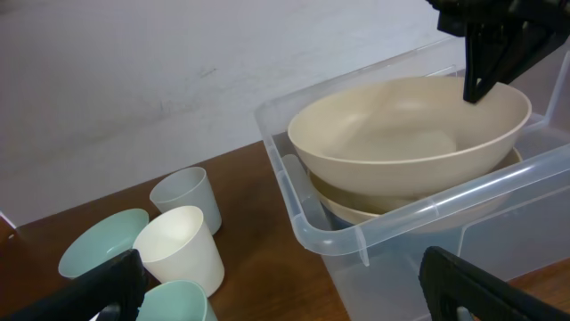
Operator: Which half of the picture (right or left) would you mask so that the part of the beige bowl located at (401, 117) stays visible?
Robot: Left
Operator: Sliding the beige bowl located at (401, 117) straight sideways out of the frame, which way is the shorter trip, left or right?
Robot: Right
